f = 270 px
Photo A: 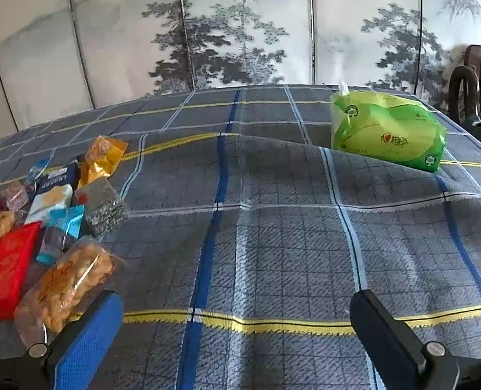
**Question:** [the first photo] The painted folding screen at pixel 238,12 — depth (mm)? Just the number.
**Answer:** 857

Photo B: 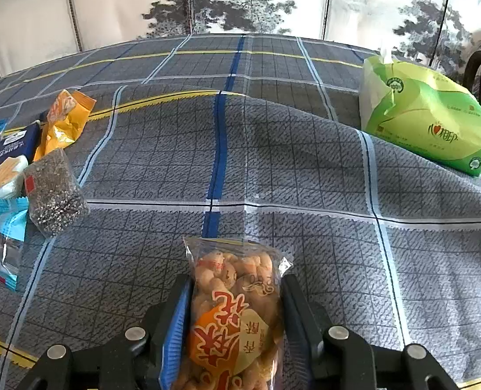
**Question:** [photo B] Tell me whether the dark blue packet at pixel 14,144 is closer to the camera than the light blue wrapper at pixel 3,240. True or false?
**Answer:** False.

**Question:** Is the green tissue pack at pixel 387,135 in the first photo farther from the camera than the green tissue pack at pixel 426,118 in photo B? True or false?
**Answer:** True.

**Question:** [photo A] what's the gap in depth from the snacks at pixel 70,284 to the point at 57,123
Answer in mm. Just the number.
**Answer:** 437

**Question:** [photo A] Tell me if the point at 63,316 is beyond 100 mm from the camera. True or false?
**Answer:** True.

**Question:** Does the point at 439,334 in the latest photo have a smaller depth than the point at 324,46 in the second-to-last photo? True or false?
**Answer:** True.

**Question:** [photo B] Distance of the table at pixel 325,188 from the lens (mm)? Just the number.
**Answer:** 173

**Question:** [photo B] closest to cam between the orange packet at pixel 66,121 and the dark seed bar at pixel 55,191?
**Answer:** dark seed bar

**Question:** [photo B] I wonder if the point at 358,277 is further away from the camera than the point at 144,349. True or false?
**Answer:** True.

